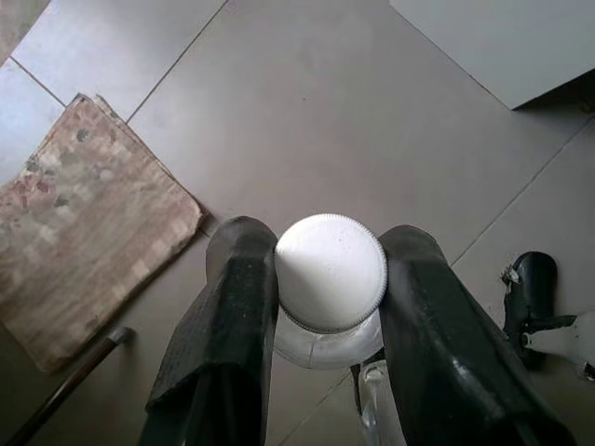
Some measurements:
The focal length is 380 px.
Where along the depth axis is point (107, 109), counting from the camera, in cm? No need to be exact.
67 cm
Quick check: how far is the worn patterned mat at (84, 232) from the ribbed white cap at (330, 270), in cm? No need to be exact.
71 cm
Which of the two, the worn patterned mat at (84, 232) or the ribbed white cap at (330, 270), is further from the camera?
The worn patterned mat
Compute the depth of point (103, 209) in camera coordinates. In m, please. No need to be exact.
0.68 m
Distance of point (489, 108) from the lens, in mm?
621 mm
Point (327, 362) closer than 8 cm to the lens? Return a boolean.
False
